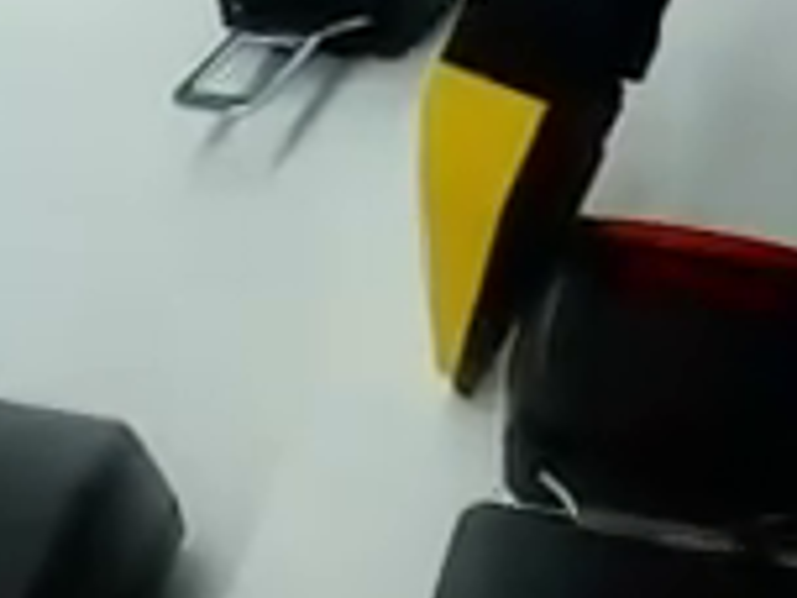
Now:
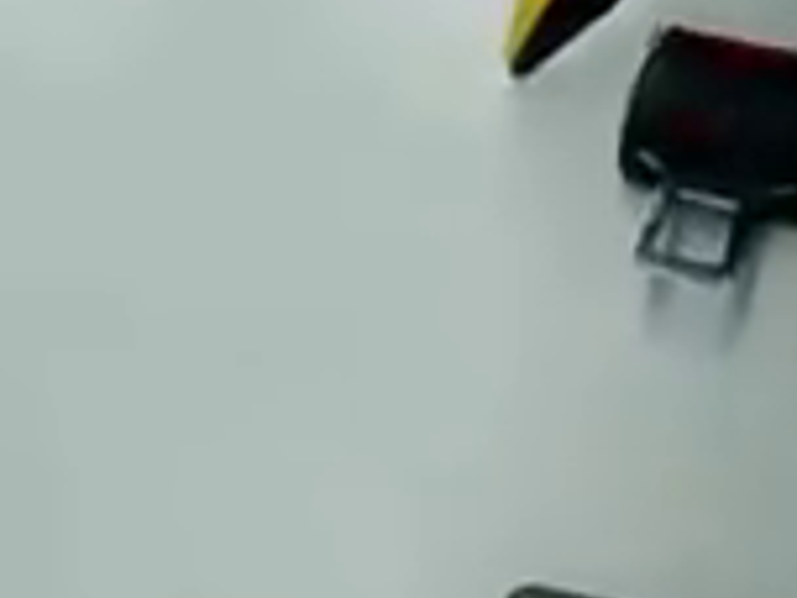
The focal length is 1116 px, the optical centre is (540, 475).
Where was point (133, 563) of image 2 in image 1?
out of view
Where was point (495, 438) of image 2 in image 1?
[58, 217]
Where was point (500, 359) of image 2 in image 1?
[91, 152]
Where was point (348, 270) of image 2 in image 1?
out of view
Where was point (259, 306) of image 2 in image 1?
out of view
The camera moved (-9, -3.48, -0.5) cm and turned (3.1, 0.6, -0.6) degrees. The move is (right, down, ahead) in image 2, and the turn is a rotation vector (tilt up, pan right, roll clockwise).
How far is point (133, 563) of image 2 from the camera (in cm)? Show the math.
Same point in image 1: out of view, so can't triangulate
Estimated depth ≈ 18.9 cm
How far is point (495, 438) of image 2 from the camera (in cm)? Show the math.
Same point in image 1: (58, 217)
Lens distortion: too large to triangulate
Estimated depth ≈ 21.2 cm
